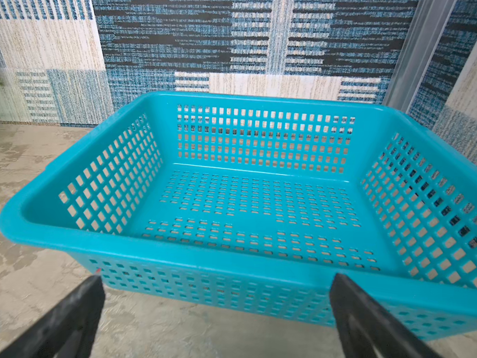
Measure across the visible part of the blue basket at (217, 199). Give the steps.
Actual size ≈ 25.4 cm
Opposite edges: (270, 315), (300, 100)
Apparent size = √((300 − 270)² + (315 − 100)²) = 217 px
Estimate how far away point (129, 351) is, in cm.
18.0
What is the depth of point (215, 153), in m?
0.363
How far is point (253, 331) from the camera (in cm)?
19.2
